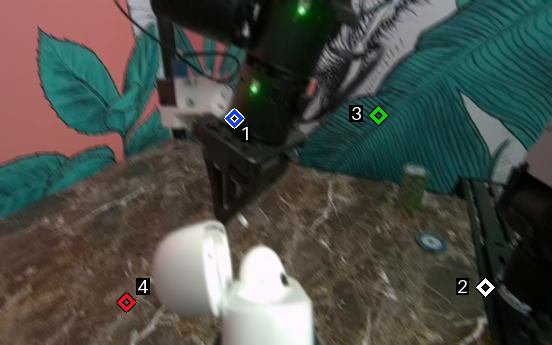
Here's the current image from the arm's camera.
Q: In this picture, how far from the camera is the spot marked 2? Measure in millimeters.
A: 376
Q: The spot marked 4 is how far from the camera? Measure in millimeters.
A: 346
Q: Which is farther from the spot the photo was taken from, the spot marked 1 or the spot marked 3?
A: spot marked 3
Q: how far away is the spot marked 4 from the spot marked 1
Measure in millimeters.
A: 257
